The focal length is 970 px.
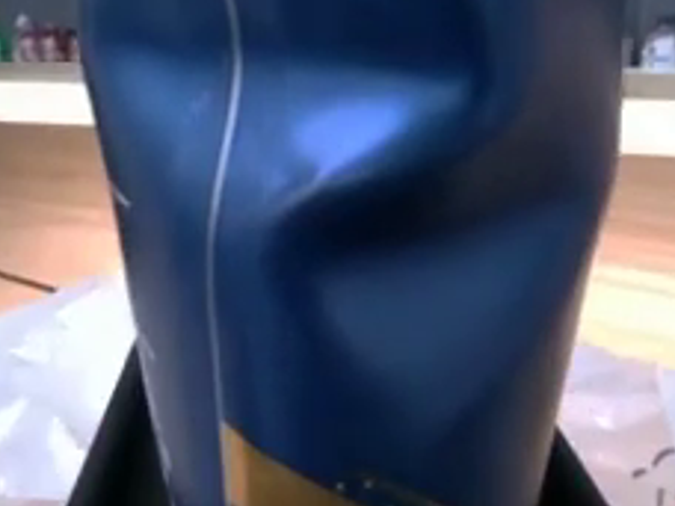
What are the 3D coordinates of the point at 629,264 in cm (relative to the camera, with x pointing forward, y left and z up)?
(46.8, -13.5, -0.7)

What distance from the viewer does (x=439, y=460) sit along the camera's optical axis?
0.195 ft

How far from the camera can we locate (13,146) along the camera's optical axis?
0.572 metres

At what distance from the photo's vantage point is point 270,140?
5.2cm

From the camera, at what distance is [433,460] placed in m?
0.059

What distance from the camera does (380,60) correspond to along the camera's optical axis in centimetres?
5.0

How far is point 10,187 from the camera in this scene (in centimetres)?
58.5

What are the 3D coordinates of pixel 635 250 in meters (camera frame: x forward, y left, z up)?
(0.465, -0.137, 0.000)

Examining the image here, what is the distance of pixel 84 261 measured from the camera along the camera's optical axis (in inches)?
22.91

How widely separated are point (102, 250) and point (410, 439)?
53.8 centimetres

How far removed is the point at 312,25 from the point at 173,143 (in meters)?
0.010

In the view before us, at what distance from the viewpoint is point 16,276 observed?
60.5 cm

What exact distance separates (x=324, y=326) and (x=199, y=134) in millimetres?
13

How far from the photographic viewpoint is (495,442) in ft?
0.199

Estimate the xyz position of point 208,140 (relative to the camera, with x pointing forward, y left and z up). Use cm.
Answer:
(5.3, 0.7, 0.6)
